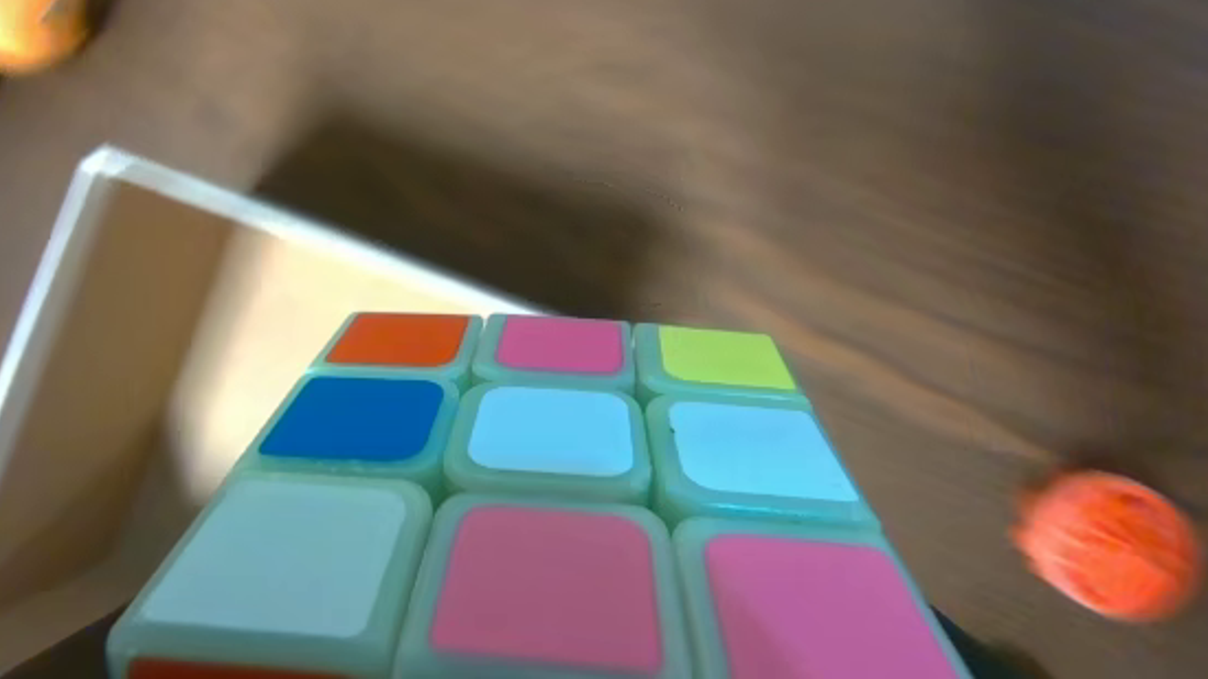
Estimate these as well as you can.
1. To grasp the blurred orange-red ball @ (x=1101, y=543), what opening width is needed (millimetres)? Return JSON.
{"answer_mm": 51}
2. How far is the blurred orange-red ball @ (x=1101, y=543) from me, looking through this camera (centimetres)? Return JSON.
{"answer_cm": 27.3}
